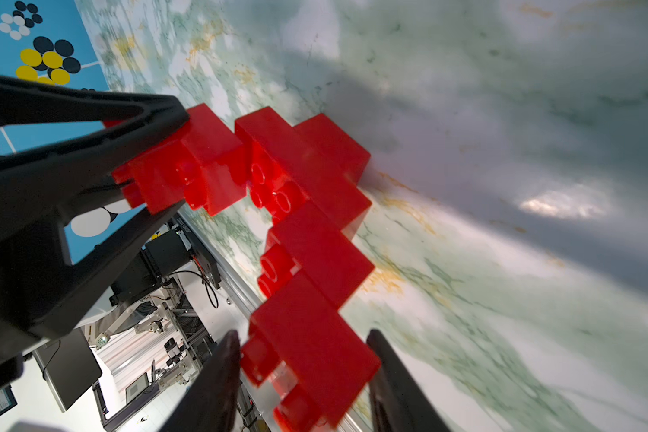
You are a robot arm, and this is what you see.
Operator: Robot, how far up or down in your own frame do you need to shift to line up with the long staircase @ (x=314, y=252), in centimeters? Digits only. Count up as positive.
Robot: +3.0
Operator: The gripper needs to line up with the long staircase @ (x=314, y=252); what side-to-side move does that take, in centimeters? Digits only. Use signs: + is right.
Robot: +0.5
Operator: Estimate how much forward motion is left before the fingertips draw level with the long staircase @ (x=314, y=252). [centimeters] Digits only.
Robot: 0.8
